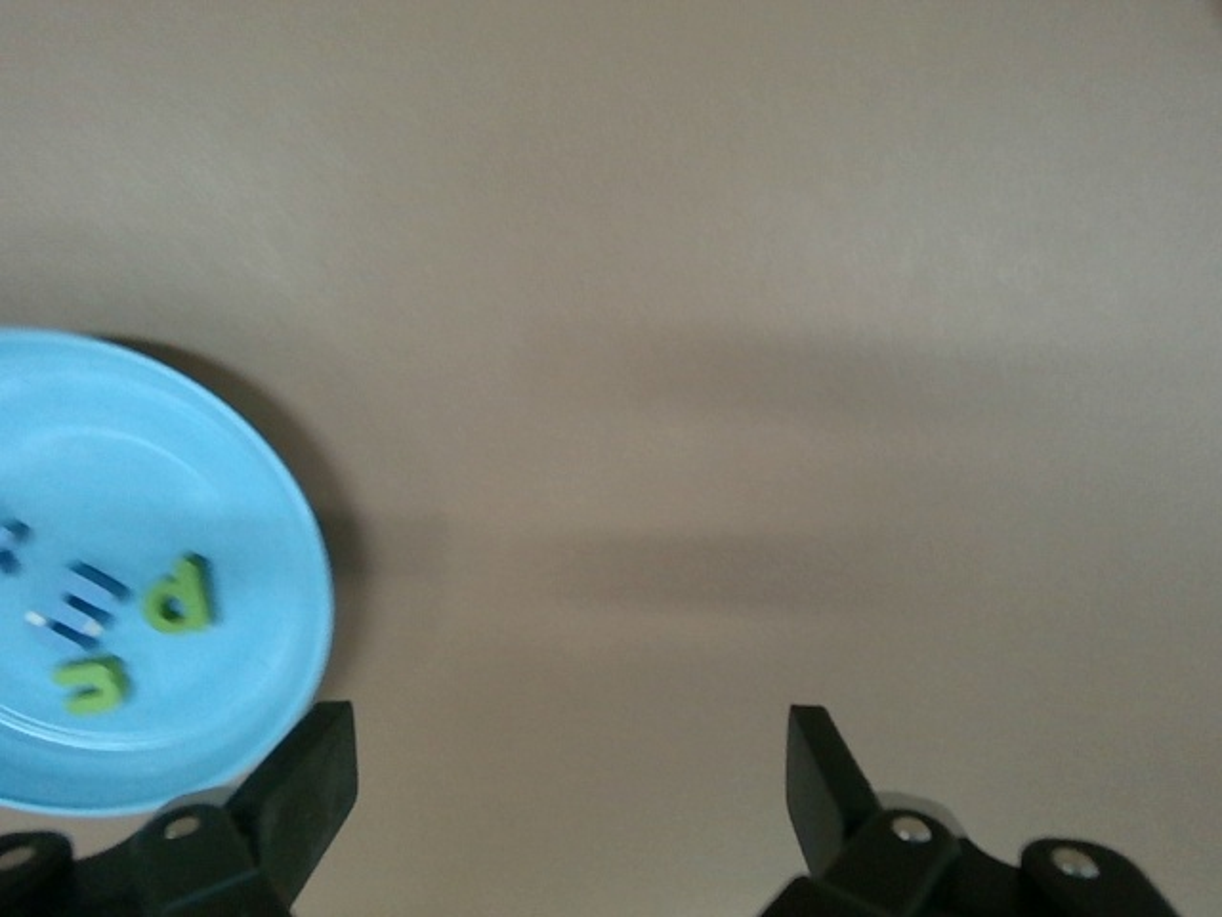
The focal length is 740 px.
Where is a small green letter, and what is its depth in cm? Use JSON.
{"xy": [176, 602], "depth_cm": 30.8}
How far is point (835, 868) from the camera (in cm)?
9.3
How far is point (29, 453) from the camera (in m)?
0.290
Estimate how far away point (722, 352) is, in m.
0.312
